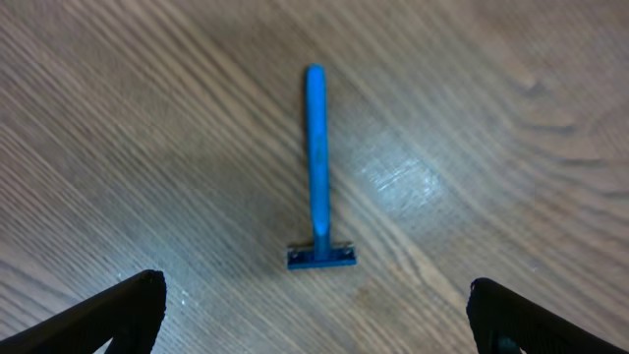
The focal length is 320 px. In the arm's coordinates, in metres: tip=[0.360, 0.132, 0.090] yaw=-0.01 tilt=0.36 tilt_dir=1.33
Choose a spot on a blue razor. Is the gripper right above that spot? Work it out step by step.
Blue razor: at (324, 255)
Going straight down, the gripper lands at: (300, 217)
Error right in the image ≈ 0.014 m
Error up in the image ≈ -0.019 m
Image right, in the arm's axes = (cos(yaw), sin(yaw)) = (cos(-0.01), sin(-0.01)) = (1.000, -0.010)
Image up, in the arm's axes = (-sin(yaw), cos(yaw)) = (0.010, 1.000)
Move = error right × image right + error up × image up = 0.014 × (1.000, -0.010) + (-0.019) × (0.010, 1.000) = (0.014, -0.019) m
Target = tip + move = (0.360, 0.132) + (0.014, -0.019) = (0.374, 0.113) m
Distance to move = √(0.014² + (-0.019)²) = 0.024 m
Lined up (within 0.02 m)? 0.024 ≥ 0.02, so no
